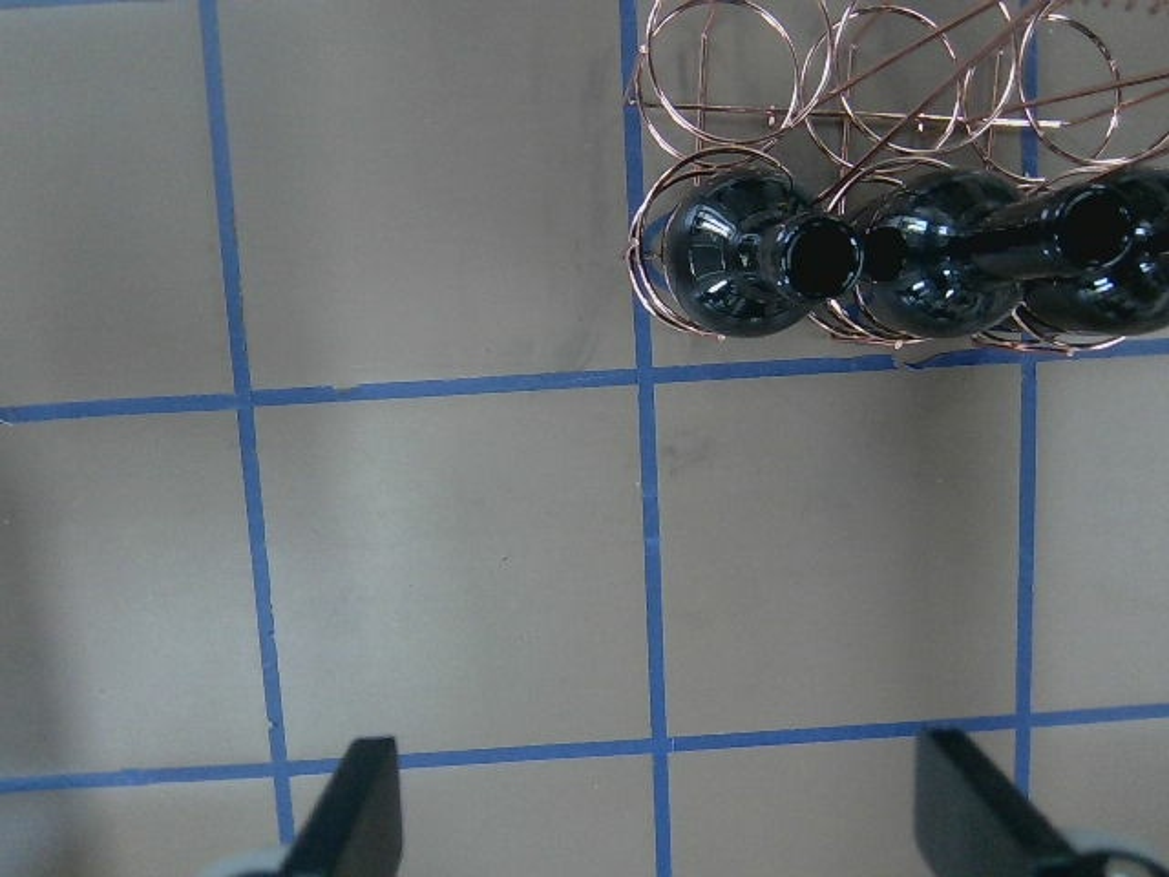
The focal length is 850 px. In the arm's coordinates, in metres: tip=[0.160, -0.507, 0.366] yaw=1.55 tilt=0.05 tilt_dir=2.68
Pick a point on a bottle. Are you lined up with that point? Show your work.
Bottle: at (753, 260)
Spot straight below the gripper: (596, 494)
Offset right in the picture ≈ 0.054 m
Offset up in the picture ≈ 0.112 m
Picture right, in the arm's axes = (cos(yaw), sin(yaw)) = (cos(1.55), sin(1.55)) = (0.021, 1.000)
Picture up, in the arm's axes = (-sin(yaw), cos(yaw)) = (-1.000, 0.021)
Move = offset right × picture right + offset up × picture up = 0.054 × (0.021, 1.000) + 0.112 × (-1.000, 0.021) = (-0.111, 0.056) m
Target = tip + move = (0.160, -0.507) + (-0.111, 0.056) = (0.049, -0.451) m
Distance to move = √((-0.111)² + 0.056²) = 0.124 m
Lined up (within 0.02 m)? 0.124 ≥ 0.02, so no
